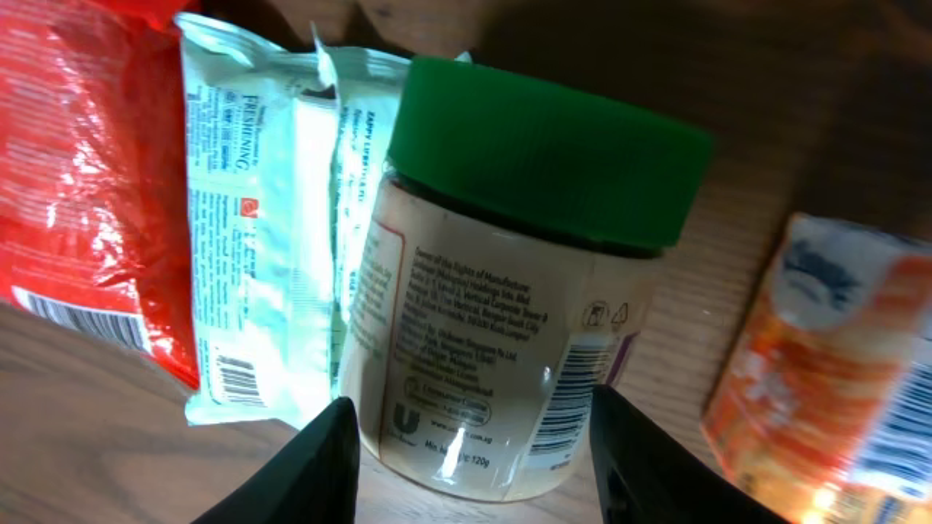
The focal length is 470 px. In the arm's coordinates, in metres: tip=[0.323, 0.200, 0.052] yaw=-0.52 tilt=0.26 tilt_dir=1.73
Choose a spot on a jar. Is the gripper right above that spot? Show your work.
Jar: pixel (539, 187)
Where the gripper would land: (460, 433)
Error right in the picture ≈ 0.013 m
Error up in the picture ≈ 0.049 m
Picture right, in the arm's axes = (cos(yaw), sin(yaw)) = (cos(-0.52), sin(-0.52)) = (0.868, -0.497)
Picture up, in the arm's axes = (-sin(yaw), cos(yaw)) = (0.497, 0.868)
Move = error right × picture right + error up × picture up = 0.013 × (0.868, -0.497) + 0.049 × (0.497, 0.868) = (0.036, 0.036) m
Target = tip + move = (0.323, 0.200) + (0.036, 0.036) = (0.359, 0.236) m
Distance to move = √(0.036² + 0.036²) = 0.051 m
Lined up (within 0.02 m)? 0.051 ≥ 0.02, so no
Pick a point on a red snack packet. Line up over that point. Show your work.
Red snack packet: pixel (95, 252)
Where the gripper would land: (460, 433)
Error right in the picture ≈ -0.112 m
Error up in the picture ≈ 0.027 m
Picture right, in the arm's axes = (cos(yaw), sin(yaw)) = (cos(-0.52), sin(-0.52)) = (0.868, -0.497)
Picture up, in the arm's axes = (-sin(yaw), cos(yaw)) = (0.497, 0.868)
Move = error right × picture right + error up × picture up = -0.112 × (0.868, -0.497) + 0.027 × (0.497, 0.868) = (-0.084, 0.079) m
Target = tip + move = (0.323, 0.200) + (-0.084, 0.079) = (0.239, 0.279) m
Distance to move = √((-0.084)² + 0.079²) = 0.115 m
Lined up before the move (within 0.02 m)? 0.115 ≥ 0.02, so no
